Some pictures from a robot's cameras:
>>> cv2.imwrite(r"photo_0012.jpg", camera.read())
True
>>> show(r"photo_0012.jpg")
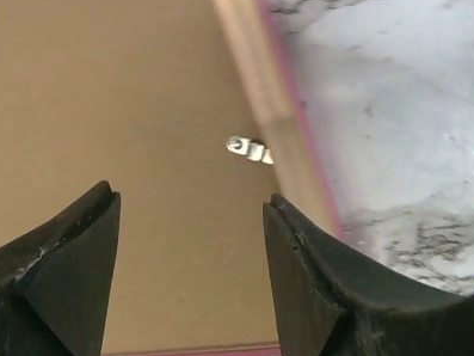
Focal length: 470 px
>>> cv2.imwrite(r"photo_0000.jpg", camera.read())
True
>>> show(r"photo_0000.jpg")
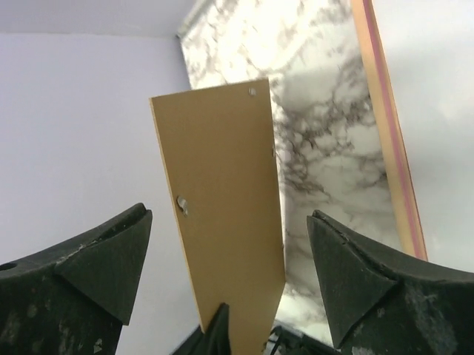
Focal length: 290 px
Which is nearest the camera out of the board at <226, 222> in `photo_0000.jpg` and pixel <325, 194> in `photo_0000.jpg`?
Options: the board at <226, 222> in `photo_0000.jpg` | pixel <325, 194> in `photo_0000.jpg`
the board at <226, 222> in `photo_0000.jpg`
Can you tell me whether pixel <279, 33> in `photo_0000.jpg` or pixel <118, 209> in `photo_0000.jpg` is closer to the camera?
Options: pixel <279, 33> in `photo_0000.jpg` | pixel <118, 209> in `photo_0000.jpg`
pixel <279, 33> in `photo_0000.jpg`
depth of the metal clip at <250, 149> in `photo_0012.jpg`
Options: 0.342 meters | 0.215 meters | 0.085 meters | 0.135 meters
0.215 meters
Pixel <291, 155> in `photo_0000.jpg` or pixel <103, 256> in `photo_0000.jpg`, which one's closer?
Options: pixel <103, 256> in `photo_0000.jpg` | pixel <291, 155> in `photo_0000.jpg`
pixel <103, 256> in `photo_0000.jpg`
